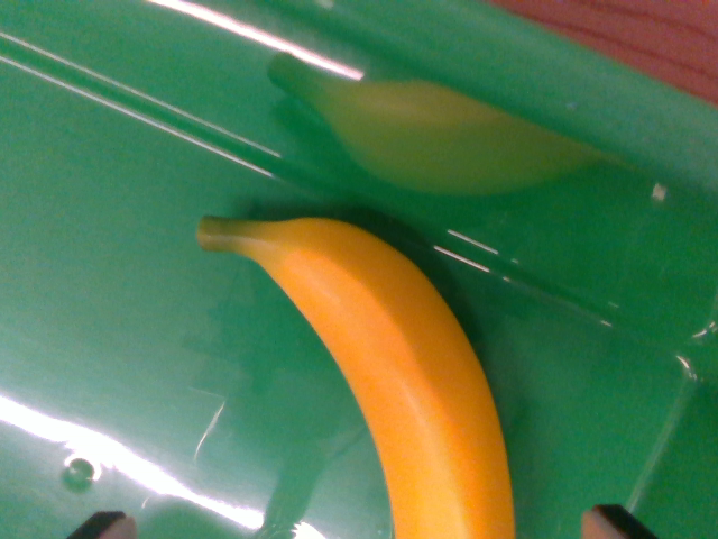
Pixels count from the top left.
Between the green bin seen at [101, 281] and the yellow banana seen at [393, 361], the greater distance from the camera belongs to the green bin.
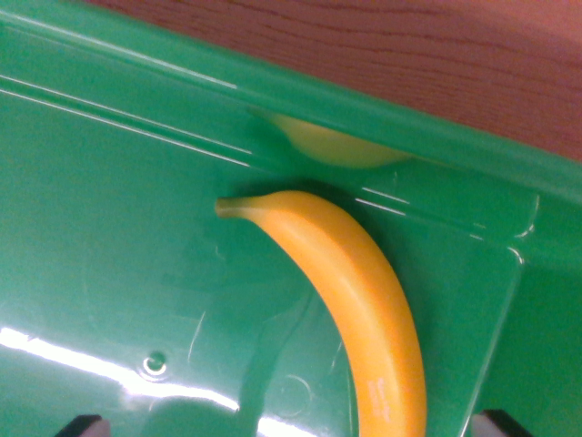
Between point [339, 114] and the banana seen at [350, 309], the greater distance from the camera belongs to the banana seen at [350, 309].
